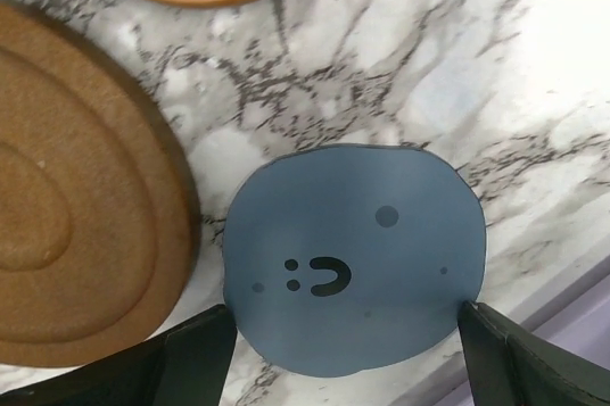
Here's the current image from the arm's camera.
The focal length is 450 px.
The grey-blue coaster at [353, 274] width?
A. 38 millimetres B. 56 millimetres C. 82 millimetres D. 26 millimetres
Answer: C
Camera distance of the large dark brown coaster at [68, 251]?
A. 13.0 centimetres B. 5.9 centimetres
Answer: A
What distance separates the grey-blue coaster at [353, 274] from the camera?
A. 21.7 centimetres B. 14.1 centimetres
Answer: B
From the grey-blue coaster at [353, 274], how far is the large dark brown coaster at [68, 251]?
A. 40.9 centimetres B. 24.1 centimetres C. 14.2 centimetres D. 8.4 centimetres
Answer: D
